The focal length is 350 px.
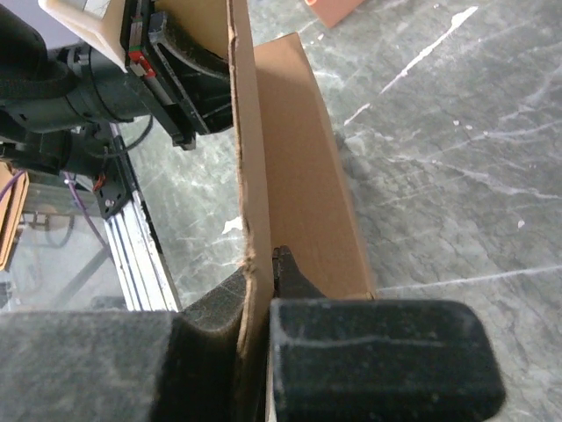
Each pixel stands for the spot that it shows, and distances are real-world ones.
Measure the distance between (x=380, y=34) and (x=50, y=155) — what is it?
451 millimetres

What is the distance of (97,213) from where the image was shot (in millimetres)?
565

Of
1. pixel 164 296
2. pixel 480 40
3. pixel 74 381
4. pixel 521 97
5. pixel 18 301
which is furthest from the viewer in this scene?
pixel 18 301

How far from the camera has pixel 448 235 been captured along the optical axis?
27.5cm

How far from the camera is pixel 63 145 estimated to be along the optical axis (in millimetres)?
490

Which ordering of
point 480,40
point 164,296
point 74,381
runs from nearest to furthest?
point 74,381 → point 480,40 → point 164,296

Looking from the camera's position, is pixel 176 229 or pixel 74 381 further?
pixel 176 229

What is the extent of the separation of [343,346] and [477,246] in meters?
0.269

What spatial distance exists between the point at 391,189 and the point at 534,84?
5.10 inches

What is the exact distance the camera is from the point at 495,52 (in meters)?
0.272

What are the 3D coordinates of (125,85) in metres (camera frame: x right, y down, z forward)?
(-0.111, -0.084, 0.234)

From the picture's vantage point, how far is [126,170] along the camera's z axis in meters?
0.526

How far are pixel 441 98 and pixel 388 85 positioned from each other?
50 millimetres

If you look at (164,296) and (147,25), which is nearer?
(147,25)

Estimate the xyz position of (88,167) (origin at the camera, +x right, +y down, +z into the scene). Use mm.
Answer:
(-308, -63, 529)

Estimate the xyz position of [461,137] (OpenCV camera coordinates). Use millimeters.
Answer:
(141, -57, 278)

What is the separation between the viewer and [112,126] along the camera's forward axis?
1.859 ft

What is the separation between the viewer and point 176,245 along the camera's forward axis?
1.463 ft

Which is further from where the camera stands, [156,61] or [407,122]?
[407,122]

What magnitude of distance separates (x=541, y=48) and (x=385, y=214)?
17.0 cm

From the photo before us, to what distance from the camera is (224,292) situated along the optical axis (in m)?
0.092

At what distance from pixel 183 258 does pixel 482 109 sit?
0.358 meters

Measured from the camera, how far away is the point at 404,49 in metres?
0.313
